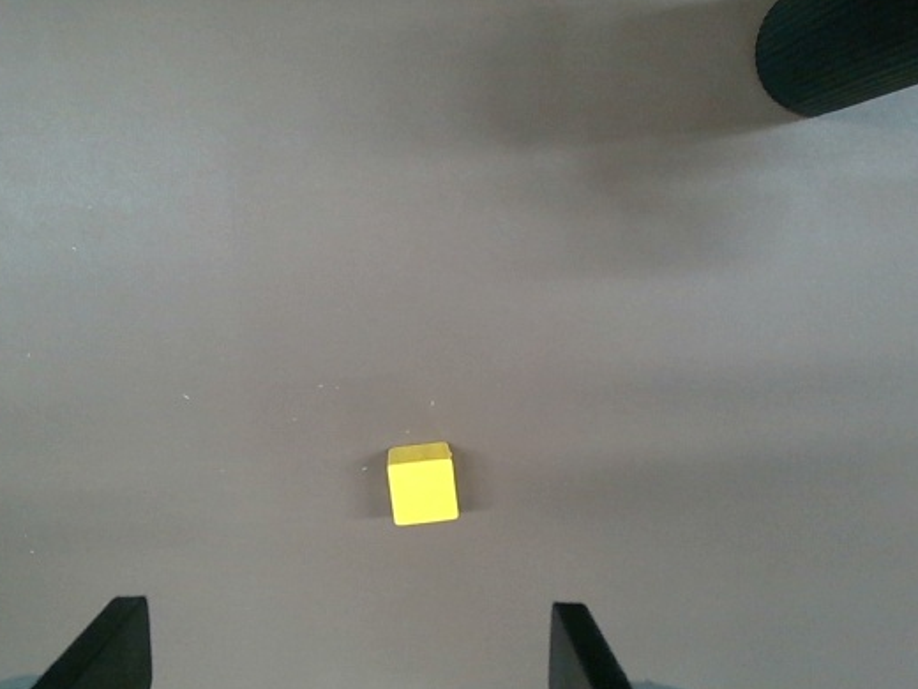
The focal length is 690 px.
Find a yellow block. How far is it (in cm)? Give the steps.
Location: (422, 481)
Opposite edges: (391, 487), (454, 479)
Span in pixels = sqrt((454 - 391)^2 + (487 - 479)^2) = 64 px
Physical span ≈ 4.8 cm
Distance = focal length * physical span / span in pixels = 690 * 4.8 / 64 = 51.8 cm
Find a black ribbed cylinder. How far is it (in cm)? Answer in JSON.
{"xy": [869, 27], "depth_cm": 38.3}
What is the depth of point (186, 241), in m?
0.54
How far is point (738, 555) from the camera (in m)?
0.58
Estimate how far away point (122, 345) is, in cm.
55.0
